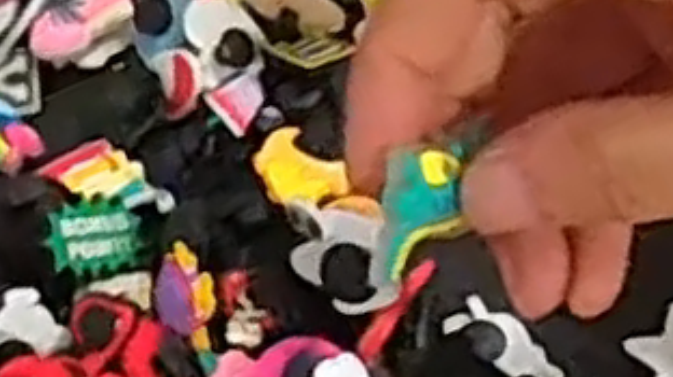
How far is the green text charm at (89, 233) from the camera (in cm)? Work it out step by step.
Opposite edges: (45, 239), (144, 239)
True span ≈ 2.5 cm
Span in pixels = 144 - 45 = 99 px
Focal length ≈ 1400 px
Distance = focal length * true span / span in pixels = 1400 * 2.5 / 99 = 35.4 cm
